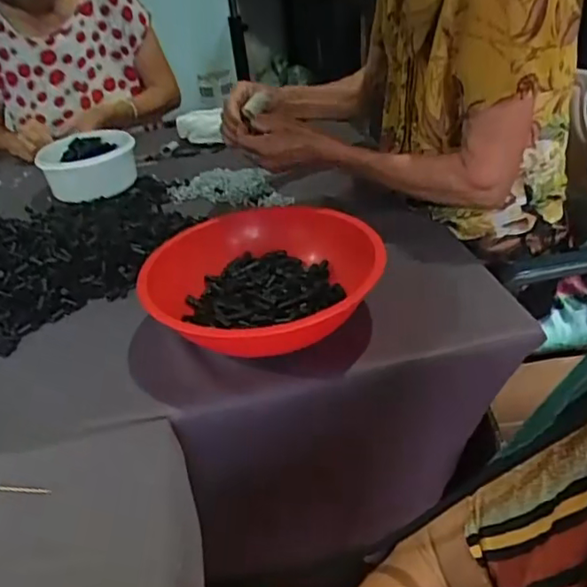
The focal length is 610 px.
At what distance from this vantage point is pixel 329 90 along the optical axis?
91.2 centimetres

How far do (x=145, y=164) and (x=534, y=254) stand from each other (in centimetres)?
70.6

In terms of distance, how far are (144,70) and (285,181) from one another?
586 mm

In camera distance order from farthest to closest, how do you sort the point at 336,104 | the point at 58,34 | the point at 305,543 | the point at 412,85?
the point at 58,34
the point at 336,104
the point at 412,85
the point at 305,543

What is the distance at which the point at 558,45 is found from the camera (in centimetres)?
65.0

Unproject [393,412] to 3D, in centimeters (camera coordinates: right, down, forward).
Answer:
(10.3, 12.3, 62.3)

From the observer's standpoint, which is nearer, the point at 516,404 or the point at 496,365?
the point at 496,365

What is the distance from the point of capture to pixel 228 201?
96.7 cm

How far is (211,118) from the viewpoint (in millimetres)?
1107

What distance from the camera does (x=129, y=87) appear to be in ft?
4.324

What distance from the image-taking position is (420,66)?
71.6cm

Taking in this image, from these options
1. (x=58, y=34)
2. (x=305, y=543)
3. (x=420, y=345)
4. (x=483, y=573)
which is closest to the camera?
(x=483, y=573)

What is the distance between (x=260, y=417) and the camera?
0.590 metres

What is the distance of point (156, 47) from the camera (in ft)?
4.245

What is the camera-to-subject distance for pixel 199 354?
0.608 m

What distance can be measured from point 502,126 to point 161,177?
603 millimetres

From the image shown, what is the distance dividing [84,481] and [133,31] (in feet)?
3.426

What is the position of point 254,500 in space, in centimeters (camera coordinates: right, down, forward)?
(-4.2, 22.1, 64.6)

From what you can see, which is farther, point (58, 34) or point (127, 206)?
point (58, 34)

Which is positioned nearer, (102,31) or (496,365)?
(496,365)

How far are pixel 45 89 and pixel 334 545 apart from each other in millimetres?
1076

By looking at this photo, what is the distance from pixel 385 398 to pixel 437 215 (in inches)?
11.85

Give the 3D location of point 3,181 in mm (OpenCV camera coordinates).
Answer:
(-537, -207, 1118)
